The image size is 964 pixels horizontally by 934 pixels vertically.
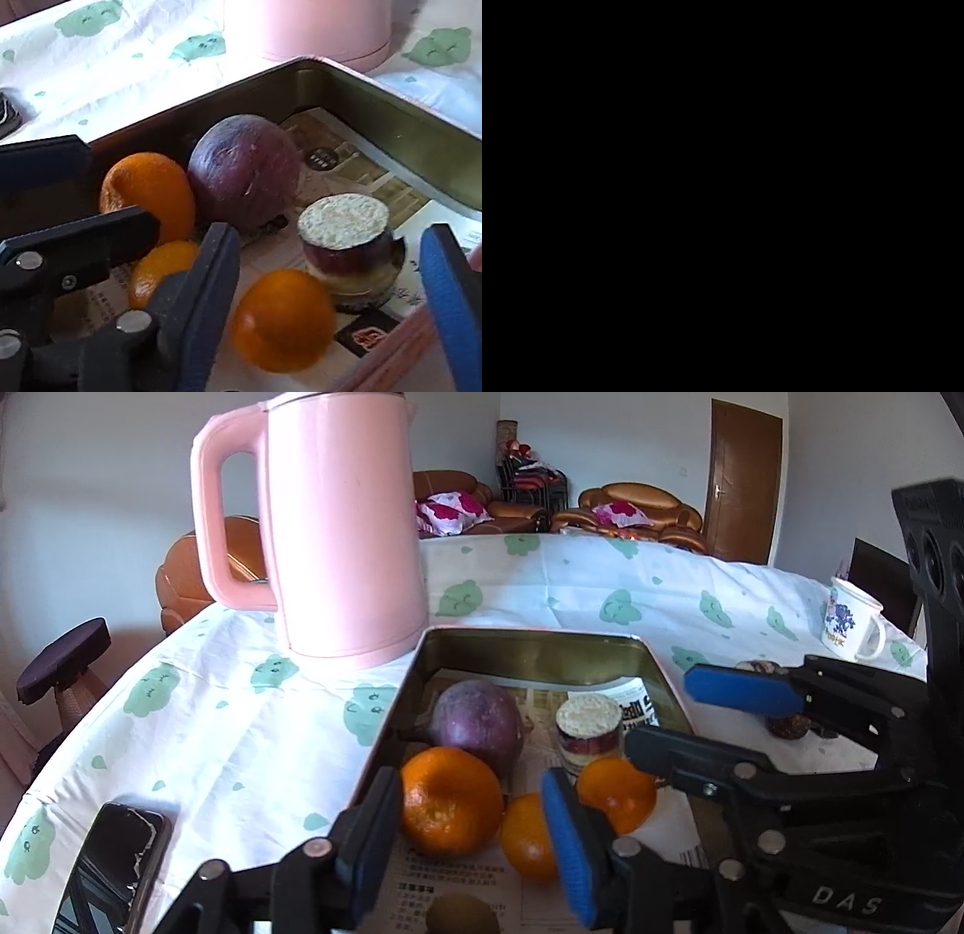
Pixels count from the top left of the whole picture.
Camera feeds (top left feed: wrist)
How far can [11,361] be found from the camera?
71 mm

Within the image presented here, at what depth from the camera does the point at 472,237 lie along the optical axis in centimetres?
18.8

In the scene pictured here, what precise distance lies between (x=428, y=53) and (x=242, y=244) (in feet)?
0.772

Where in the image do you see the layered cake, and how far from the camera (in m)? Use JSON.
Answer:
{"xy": [348, 259], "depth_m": 0.158}

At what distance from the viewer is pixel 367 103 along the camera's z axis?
9.20 inches

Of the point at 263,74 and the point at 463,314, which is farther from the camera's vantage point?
the point at 263,74

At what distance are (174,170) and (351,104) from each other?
0.113 metres

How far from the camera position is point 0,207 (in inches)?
7.07

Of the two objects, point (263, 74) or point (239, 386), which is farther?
point (263, 74)

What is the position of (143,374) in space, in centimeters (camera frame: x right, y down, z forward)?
(-1.7, 3.1, 7.3)

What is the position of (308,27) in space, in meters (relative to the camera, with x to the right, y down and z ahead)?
(0.045, -0.116, 0.296)

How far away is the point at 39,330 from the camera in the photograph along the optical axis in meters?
0.098

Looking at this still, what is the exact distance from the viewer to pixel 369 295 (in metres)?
0.166

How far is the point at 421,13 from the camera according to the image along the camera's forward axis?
350 mm

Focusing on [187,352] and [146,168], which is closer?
[187,352]

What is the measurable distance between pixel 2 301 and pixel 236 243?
0.062 m

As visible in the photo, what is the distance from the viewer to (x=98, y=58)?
368mm

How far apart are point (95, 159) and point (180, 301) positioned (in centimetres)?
12.8
